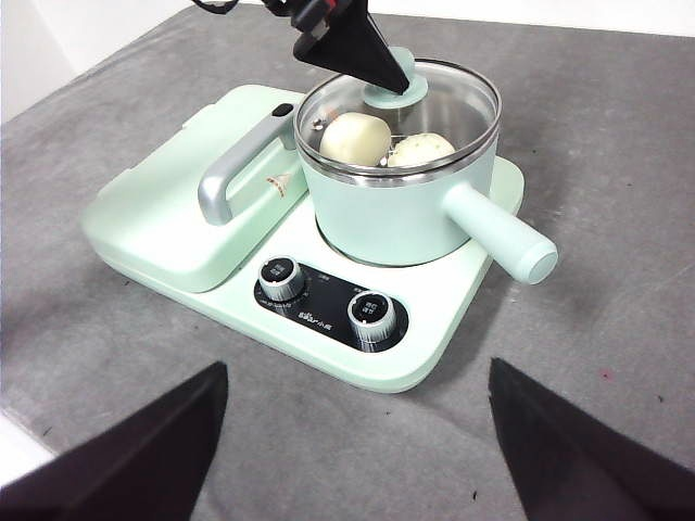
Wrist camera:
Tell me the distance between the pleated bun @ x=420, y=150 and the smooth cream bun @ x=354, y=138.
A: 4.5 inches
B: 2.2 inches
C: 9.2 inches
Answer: B
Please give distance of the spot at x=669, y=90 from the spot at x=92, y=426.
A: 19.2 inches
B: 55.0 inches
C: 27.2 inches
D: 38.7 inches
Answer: C
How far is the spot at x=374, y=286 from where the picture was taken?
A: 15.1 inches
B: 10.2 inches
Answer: A
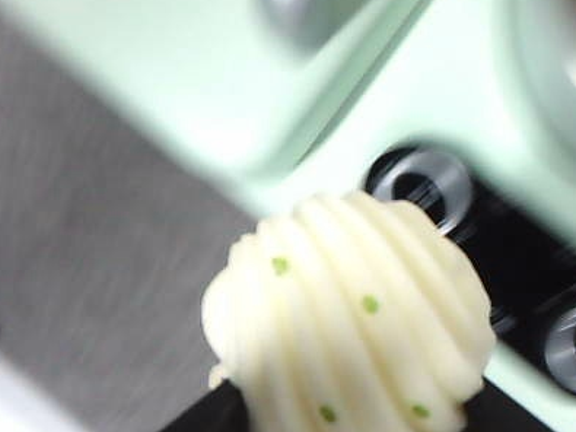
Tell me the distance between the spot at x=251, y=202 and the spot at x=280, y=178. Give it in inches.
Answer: 0.6 inches
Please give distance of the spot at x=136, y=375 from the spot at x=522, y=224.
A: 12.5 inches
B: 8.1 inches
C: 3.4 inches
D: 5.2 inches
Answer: B
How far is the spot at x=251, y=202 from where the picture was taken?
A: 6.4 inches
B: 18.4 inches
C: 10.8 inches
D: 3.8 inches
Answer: C
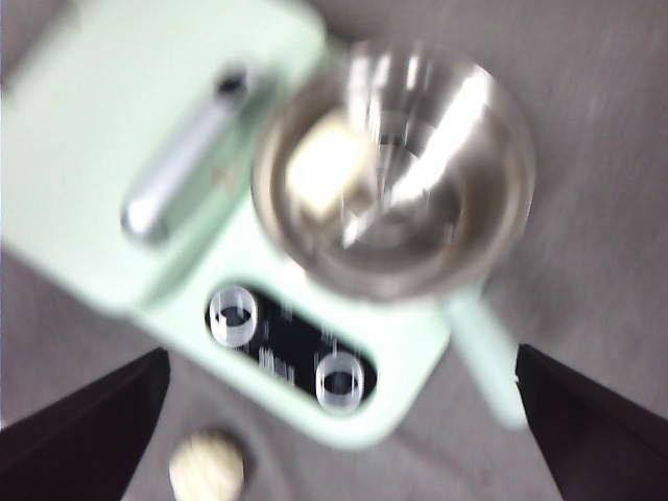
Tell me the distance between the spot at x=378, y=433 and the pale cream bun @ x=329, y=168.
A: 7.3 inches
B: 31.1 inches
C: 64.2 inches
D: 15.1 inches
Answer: A
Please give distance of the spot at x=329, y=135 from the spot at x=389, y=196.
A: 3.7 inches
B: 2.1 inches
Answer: B
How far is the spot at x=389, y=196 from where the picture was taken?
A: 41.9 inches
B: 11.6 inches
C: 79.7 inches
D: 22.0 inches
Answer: B
